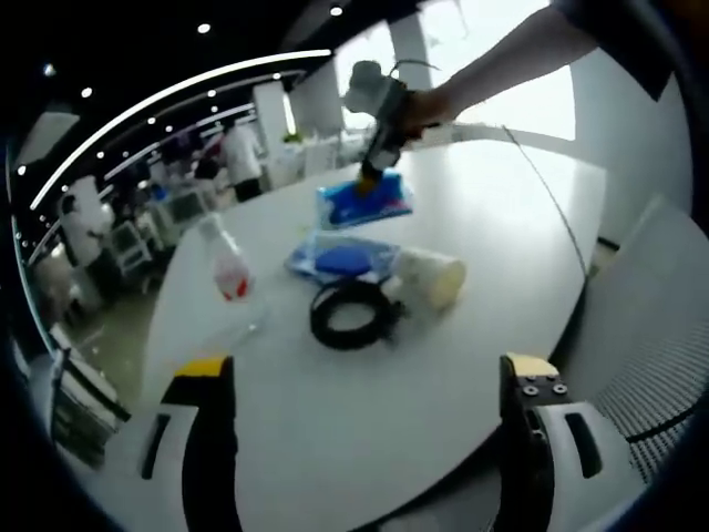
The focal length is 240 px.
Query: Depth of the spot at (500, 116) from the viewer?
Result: The spot at (500, 116) sits about 183.4 cm away.
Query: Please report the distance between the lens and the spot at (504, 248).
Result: The depth is 38.4 cm.
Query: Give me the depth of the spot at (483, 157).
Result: The depth is 105.4 cm.
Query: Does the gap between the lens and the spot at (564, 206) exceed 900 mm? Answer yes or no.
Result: No.
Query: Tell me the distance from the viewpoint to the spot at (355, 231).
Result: Somewhere near 53.2 cm.
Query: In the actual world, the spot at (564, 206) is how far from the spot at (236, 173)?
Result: I'd say 283.7 cm.
